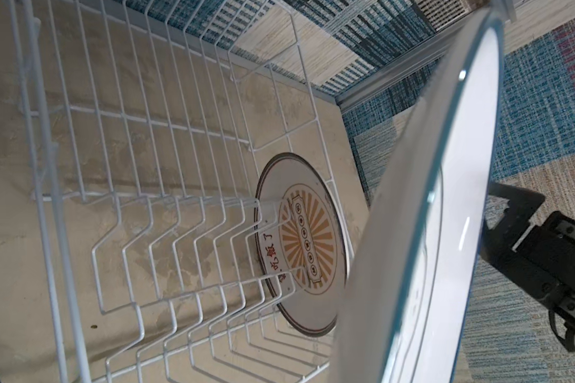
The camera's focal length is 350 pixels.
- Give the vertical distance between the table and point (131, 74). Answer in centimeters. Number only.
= 0.0
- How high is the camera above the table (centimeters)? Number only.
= 35.2
